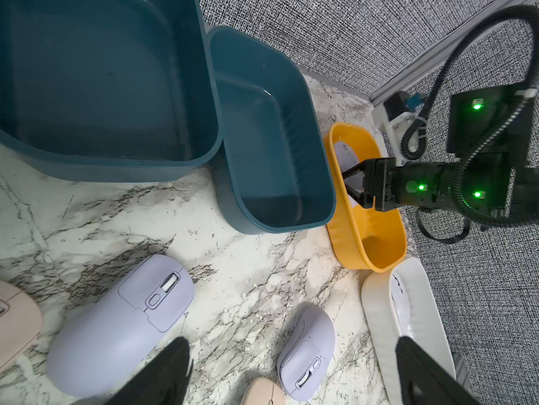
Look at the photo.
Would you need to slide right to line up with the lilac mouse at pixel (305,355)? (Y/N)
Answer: Y
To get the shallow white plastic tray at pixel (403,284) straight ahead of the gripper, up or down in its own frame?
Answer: down
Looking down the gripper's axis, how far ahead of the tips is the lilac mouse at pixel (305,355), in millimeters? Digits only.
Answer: 113
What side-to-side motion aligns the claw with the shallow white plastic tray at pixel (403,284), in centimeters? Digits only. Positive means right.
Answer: 23.2
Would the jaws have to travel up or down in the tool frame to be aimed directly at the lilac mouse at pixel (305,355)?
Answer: down
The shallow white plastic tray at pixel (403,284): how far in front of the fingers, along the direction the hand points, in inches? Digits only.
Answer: 11.7
